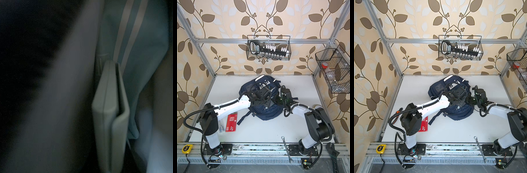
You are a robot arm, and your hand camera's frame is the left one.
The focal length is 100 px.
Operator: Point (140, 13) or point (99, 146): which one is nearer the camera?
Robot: I'd say point (99, 146).
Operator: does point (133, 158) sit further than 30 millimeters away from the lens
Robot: yes
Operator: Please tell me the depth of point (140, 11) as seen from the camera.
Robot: Its depth is about 87 millimeters.
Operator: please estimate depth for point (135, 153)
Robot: Close to 168 millimeters.
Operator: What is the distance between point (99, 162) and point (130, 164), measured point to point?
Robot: About 20 millimeters apart.
